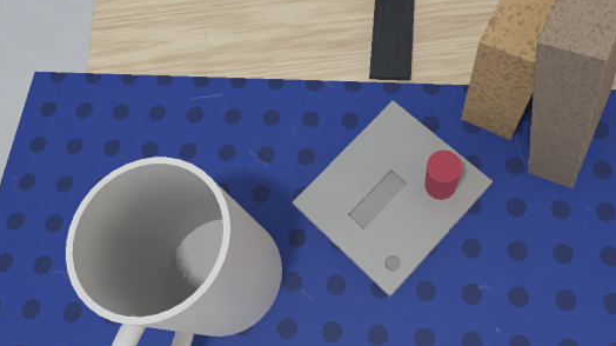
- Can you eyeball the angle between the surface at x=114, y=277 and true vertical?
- 0 degrees
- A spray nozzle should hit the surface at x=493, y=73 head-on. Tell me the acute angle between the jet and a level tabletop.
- 0 degrees
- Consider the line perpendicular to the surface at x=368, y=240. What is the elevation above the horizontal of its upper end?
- 90 degrees
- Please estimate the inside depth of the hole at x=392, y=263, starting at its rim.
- 0.004 m
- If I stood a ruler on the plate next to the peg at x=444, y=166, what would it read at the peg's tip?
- 0.036 m
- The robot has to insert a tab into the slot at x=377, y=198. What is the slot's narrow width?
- 0.013 m
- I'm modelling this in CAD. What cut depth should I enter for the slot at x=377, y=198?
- 0.004 m
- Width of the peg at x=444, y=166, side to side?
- 0.020 m
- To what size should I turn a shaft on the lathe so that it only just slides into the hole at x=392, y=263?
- 0.009 m
